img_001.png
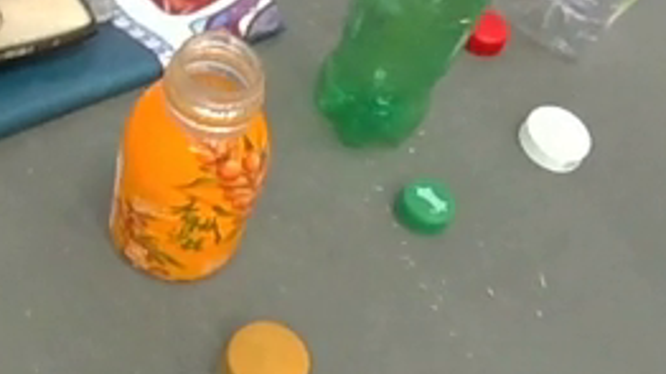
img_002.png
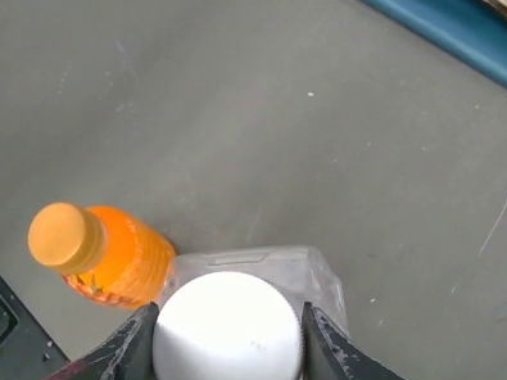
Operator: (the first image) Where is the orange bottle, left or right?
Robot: left
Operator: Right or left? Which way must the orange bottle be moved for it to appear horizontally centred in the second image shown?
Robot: right
